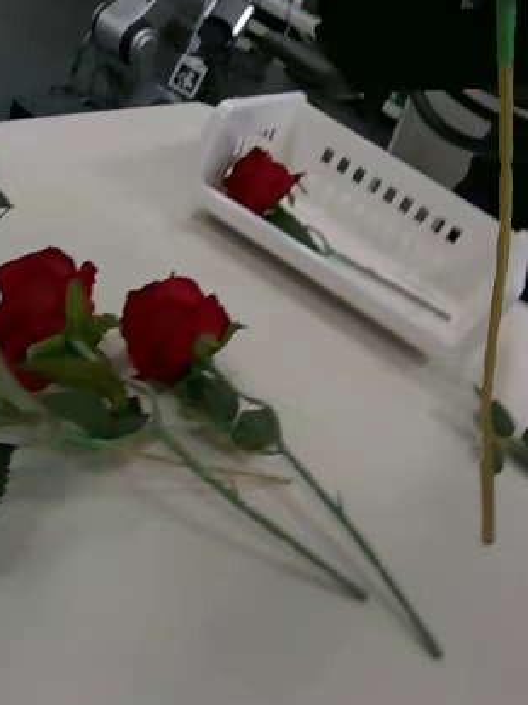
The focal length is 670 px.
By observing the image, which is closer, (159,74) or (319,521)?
(319,521)

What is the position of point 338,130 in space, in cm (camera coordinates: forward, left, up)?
(89.6, -9.8, 29.6)

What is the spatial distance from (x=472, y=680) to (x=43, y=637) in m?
0.26

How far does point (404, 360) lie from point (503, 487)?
0.557ft

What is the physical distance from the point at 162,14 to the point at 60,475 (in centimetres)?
197.5

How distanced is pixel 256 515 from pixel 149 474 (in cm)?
7.3

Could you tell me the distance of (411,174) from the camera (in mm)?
882

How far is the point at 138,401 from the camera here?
0.44 metres

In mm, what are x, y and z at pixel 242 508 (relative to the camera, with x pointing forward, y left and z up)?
(421, 14, -99)

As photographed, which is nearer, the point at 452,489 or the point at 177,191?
the point at 452,489

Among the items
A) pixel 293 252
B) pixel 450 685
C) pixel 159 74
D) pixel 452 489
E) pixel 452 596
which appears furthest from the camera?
pixel 159 74

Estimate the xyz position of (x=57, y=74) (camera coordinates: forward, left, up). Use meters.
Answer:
(3.157, 0.979, 1.319)

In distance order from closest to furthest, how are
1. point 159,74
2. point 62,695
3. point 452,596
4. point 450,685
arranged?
1. point 62,695
2. point 450,685
3. point 452,596
4. point 159,74

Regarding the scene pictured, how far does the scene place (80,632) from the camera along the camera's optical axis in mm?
316

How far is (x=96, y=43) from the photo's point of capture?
204.2 centimetres

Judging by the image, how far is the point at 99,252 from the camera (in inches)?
23.34

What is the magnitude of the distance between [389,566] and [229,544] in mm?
119

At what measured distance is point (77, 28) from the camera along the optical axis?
387.3 cm

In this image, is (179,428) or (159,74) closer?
(179,428)

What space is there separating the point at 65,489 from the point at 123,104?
84.04 inches

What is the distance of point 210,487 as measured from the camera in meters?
0.43

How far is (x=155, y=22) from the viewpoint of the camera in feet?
6.62

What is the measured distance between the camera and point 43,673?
29.3cm
